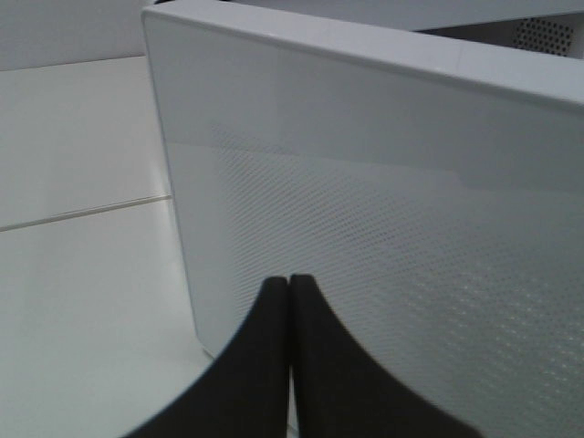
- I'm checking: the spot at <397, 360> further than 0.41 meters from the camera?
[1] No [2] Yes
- 1
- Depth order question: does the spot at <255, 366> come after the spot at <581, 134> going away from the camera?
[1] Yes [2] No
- 2
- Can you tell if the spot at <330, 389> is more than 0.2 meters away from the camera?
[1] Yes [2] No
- 2
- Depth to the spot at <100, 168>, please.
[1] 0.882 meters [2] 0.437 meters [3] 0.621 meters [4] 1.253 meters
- 3
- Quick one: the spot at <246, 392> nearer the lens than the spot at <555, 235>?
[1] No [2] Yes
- 2
